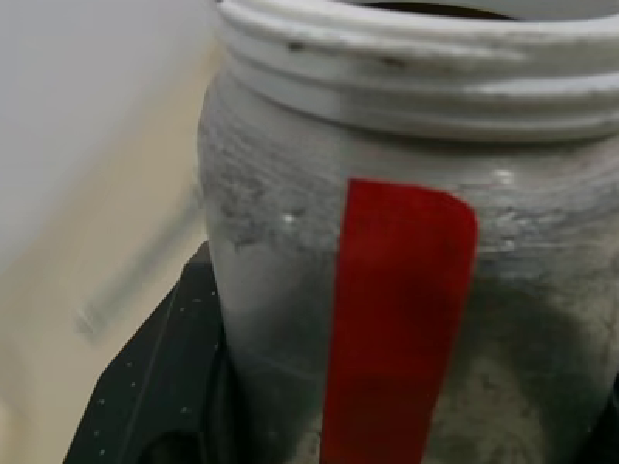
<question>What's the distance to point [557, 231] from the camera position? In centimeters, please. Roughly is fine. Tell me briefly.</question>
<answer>Point [557, 231] has a depth from the camera of 5 cm.</answer>
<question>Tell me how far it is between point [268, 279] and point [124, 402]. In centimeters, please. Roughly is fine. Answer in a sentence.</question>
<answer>In the real scene, point [268, 279] and point [124, 402] are separated by 2 cm, point to point.</answer>
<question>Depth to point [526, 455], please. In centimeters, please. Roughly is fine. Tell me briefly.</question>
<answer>The camera's distance to point [526, 455] comes out to 6 cm.</answer>
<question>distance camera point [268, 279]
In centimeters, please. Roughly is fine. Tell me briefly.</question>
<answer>Point [268, 279] appears at a camera distance of 6 cm.</answer>
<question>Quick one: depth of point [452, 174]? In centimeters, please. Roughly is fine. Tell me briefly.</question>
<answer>Along the camera's viewing axis, point [452, 174] is 5 cm out.</answer>
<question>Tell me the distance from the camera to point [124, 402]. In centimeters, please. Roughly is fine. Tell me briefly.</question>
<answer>Looking through the camera, point [124, 402] is about 6 cm away.</answer>
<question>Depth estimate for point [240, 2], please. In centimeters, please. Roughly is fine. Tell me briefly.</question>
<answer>Point [240, 2] appears at a camera distance of 5 cm.</answer>
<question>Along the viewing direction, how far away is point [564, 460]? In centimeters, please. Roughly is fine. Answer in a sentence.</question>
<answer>The estimated depth of point [564, 460] from the camera is 6 cm.</answer>
